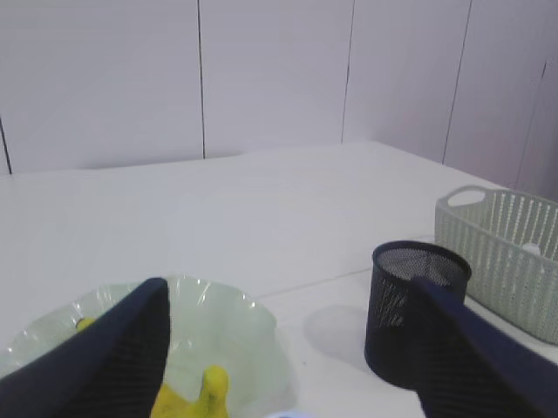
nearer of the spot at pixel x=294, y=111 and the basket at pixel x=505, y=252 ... basket at pixel x=505, y=252
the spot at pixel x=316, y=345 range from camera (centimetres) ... 43
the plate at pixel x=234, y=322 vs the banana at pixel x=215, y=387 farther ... plate
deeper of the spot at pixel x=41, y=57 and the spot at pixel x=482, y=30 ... spot at pixel x=482, y=30
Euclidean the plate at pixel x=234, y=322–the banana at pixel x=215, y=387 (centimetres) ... 15
